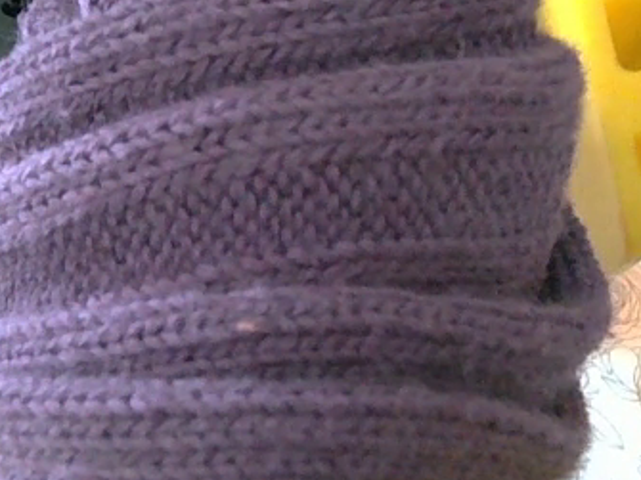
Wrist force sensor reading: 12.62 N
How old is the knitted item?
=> Can't tell from the photo
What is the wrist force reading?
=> The wrist force sensor reads 12.62 N.
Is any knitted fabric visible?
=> Yes, it fills most of the view
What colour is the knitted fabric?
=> The knitted fabric is a muted purple.
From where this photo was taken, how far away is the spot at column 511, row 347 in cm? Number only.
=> 5.1
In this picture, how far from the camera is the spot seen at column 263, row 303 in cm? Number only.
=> 4.6
